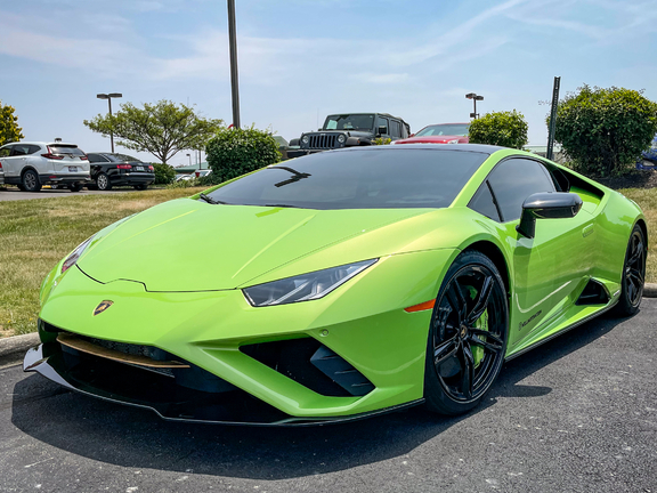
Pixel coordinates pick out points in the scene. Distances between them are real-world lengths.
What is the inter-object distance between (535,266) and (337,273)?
140 centimetres

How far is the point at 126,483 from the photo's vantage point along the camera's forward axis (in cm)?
215

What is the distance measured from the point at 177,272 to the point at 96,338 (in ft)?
1.33

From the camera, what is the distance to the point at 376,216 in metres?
2.82

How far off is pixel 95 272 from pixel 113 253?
16cm

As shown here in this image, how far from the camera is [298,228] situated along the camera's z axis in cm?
279

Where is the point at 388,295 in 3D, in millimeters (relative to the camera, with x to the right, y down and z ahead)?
(224, 181, 2356)

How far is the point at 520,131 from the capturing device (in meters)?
15.2

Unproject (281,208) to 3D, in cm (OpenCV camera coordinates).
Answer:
(-24, -19, 319)

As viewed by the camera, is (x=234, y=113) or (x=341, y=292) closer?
(x=341, y=292)

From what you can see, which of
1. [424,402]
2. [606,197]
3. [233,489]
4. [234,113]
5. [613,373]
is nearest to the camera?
[233,489]

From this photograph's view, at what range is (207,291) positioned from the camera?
236 centimetres

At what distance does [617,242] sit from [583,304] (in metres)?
0.69

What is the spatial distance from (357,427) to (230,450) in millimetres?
554

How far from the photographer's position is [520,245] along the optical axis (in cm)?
320

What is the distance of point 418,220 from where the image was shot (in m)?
2.75

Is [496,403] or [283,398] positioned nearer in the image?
[283,398]

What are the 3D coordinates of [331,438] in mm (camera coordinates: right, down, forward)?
(11, 770, 2520)

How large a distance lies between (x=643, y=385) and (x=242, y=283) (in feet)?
7.24

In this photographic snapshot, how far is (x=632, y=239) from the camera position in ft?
15.2

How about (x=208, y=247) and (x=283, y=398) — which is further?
(x=208, y=247)

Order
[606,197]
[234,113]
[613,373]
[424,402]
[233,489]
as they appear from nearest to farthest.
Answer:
[233,489] → [424,402] → [613,373] → [606,197] → [234,113]

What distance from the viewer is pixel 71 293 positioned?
2.63 metres
